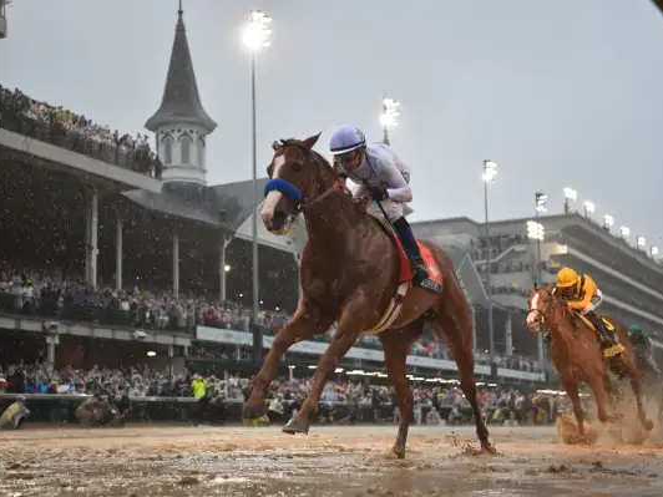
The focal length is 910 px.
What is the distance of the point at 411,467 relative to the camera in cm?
713

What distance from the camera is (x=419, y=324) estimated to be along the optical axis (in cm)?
975

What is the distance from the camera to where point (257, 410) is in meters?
6.98

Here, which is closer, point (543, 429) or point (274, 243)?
point (543, 429)

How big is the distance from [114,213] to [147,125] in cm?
1856

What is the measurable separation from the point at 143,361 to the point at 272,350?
30073mm

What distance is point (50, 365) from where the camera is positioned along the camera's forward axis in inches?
1072

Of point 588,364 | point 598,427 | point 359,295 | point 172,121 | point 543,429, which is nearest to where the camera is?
point 359,295

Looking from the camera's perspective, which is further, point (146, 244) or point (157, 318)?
point (146, 244)

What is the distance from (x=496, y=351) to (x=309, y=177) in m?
72.8

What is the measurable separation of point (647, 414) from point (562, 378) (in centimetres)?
634

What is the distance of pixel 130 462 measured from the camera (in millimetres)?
7460

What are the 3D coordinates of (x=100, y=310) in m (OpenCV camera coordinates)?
(-7.96, 2.15, 31.41)

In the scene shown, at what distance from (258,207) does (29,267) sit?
418 inches

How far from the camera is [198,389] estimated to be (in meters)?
27.4

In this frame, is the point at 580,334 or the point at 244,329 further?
the point at 244,329

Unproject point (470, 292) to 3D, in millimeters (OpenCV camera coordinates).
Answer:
(10692, 3356, 69695)

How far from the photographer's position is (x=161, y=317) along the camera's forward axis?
33.8m

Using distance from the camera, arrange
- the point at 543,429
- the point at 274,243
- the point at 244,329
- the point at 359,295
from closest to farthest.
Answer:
the point at 359,295 → the point at 543,429 → the point at 244,329 → the point at 274,243

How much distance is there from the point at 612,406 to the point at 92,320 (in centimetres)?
2033

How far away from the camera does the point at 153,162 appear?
37.1 m

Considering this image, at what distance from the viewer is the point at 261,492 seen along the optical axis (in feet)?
16.2

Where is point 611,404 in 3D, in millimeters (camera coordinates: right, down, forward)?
(4789, 2667, 15464)
